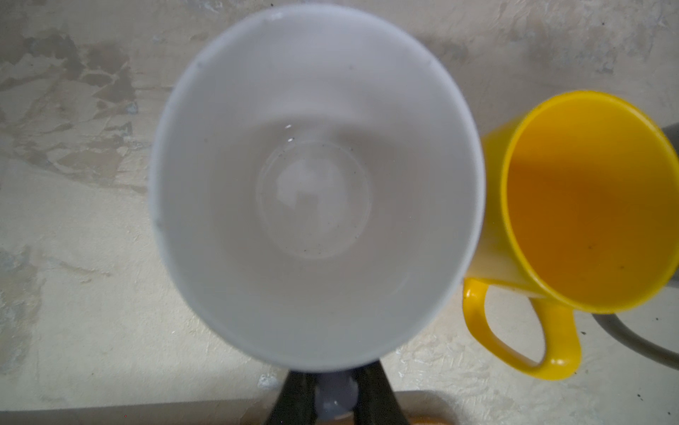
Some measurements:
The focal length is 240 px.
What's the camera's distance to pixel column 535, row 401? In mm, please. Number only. 183
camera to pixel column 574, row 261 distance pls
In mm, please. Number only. 123
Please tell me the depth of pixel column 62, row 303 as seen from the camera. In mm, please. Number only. 163
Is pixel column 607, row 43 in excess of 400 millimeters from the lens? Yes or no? no
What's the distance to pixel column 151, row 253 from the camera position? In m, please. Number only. 0.170
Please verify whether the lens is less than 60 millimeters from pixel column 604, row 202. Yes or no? no
